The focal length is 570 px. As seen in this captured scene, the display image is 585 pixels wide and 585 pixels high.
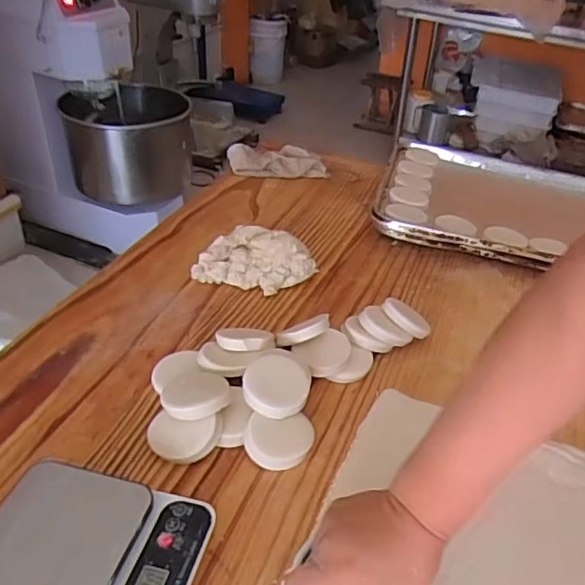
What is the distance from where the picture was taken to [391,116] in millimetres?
2426

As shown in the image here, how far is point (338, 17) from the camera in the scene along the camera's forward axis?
2.440 meters

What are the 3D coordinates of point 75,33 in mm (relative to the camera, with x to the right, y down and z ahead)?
(-518, -622, 1409)

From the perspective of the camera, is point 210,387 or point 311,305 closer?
point 210,387

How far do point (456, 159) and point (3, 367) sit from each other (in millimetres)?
892

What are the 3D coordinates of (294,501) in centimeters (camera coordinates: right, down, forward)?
(0.2, 21.0, 56.6)

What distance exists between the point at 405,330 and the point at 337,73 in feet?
7.211

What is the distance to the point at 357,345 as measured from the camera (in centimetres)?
73.0

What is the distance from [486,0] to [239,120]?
106.2 centimetres

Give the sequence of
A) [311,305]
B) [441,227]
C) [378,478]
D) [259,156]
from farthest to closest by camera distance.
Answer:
[259,156] → [441,227] → [311,305] → [378,478]

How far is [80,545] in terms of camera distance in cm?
48.3

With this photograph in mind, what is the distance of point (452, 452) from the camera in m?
0.383

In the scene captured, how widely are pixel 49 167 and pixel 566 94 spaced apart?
5.885 ft

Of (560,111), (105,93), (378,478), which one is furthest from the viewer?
(560,111)

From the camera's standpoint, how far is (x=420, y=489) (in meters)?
0.397

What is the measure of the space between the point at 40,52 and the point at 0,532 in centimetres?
131.9

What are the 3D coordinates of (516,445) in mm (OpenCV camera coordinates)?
(146, 100, 359)

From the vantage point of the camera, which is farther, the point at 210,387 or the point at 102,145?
the point at 102,145

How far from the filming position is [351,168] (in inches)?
44.50

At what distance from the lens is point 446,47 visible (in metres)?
2.062

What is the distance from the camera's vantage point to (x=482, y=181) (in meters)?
1.119

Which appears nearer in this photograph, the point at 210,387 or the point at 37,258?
the point at 210,387

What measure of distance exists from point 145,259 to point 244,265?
0.505ft
